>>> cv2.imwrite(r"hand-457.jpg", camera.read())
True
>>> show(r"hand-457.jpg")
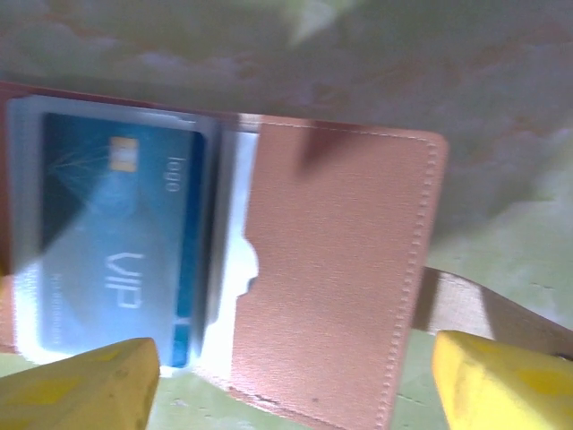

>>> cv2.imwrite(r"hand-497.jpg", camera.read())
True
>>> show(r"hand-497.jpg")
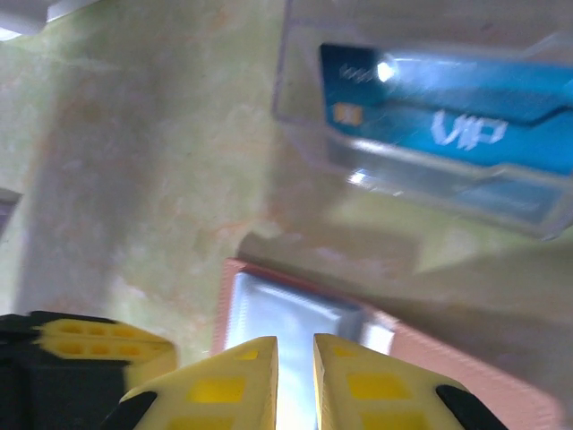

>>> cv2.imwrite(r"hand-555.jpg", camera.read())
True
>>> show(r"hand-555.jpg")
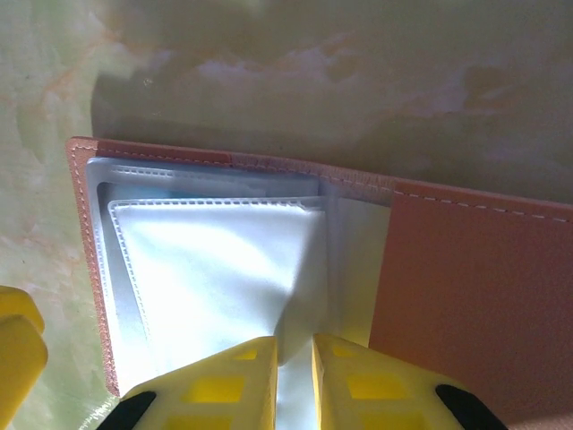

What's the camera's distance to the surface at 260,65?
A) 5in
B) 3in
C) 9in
B

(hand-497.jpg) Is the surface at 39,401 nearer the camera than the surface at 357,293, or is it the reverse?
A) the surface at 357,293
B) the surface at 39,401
B

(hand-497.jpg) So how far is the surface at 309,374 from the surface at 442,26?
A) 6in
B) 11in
A

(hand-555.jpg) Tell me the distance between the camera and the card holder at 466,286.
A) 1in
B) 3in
B

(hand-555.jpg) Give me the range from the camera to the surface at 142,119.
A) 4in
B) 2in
A

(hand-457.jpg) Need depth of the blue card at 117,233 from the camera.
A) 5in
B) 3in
A

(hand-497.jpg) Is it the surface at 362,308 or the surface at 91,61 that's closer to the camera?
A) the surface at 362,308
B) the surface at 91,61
A

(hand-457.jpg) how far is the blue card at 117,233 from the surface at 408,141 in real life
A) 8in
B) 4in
B

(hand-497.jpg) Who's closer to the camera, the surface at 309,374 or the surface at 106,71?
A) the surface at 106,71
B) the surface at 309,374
B

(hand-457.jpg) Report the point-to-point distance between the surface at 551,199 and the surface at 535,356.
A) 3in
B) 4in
B

